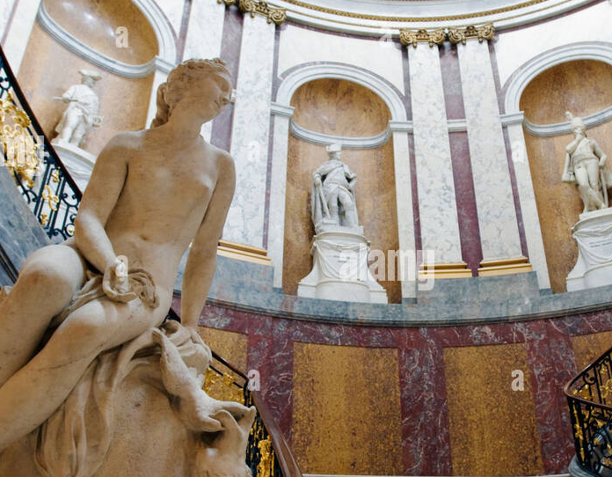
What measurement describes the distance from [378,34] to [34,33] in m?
5.55

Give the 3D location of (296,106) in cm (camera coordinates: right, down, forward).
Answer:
(-12, -225, 1210)

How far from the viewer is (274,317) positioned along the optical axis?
28.3 ft

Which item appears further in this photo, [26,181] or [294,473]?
[26,181]

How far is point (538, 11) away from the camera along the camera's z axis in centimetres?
1205

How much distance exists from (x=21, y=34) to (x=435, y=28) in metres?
6.70

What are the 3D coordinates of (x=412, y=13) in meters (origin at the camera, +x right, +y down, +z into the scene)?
(1.98, -4.06, 12.67)

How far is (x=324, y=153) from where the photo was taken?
11737mm

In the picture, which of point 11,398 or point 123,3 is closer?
point 11,398

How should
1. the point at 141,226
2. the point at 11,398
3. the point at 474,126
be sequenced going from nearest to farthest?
the point at 11,398 → the point at 141,226 → the point at 474,126

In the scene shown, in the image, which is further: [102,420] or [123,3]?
[123,3]

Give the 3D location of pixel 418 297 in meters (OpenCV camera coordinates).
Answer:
(1.57, 0.83, 9.32)

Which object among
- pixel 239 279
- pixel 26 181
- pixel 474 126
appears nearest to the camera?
pixel 26 181

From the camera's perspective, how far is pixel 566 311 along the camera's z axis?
8.49m

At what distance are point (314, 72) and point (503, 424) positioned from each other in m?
6.85

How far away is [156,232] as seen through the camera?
294cm

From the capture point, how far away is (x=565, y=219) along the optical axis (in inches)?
411

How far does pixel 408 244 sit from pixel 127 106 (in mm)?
4783

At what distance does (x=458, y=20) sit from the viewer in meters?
12.5

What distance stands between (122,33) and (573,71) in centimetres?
753

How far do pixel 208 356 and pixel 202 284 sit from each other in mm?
399

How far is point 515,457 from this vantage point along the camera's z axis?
7.82 metres

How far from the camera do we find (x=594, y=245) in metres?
9.50
